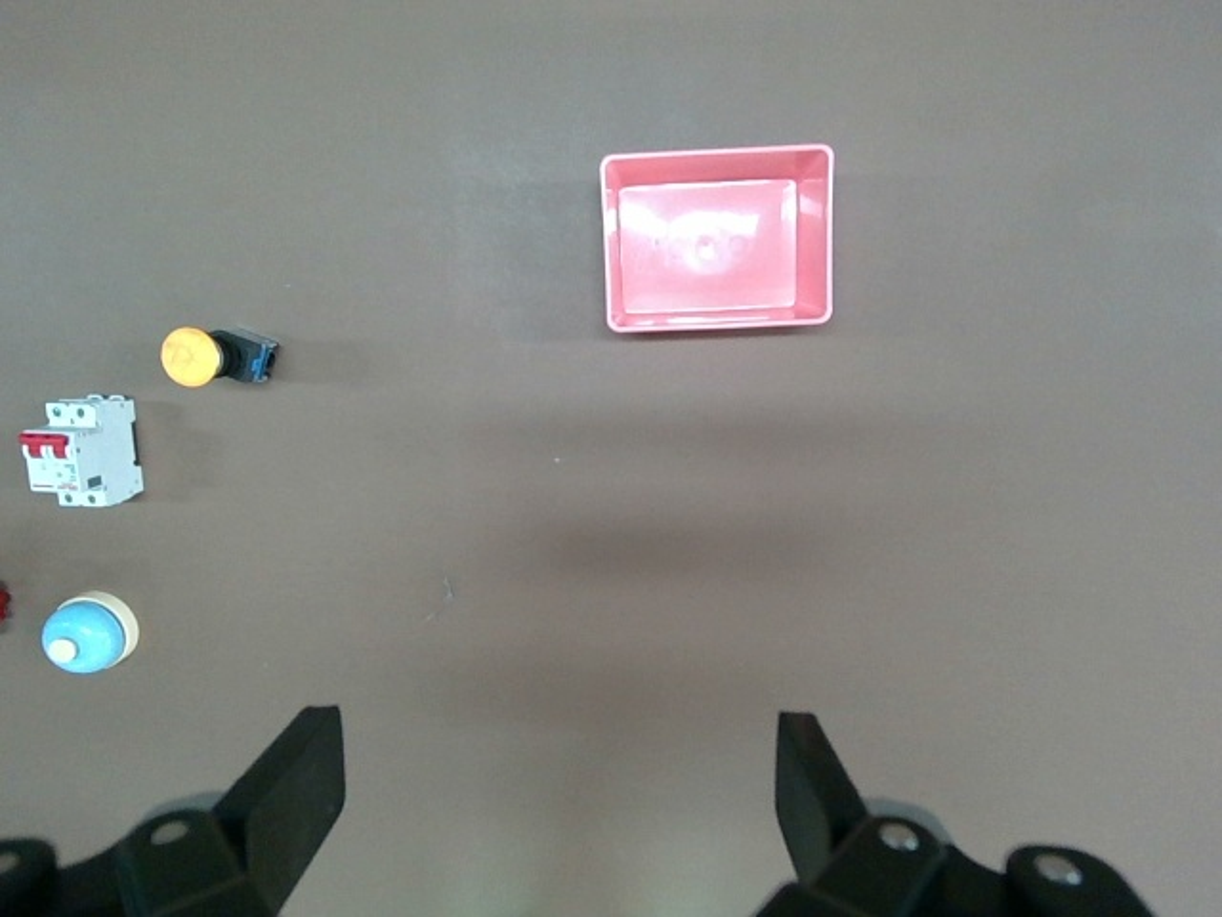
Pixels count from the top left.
> If only the left half of the picture were kept, would the breaker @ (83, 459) be cropped out?
no
> Which would need a bigger patch of clear table to be put down, the breaker or the yellow cap @ (193, 358)?
the breaker
> Suppose a robot must pull the breaker, not push it, so it lines up with the image centre. Which side of the breaker should the gripper hold, left or right?
right
> If each were laid down on its own shelf, which would need the shorter shelf, the yellow cap @ (193, 358) or the breaker?
the yellow cap
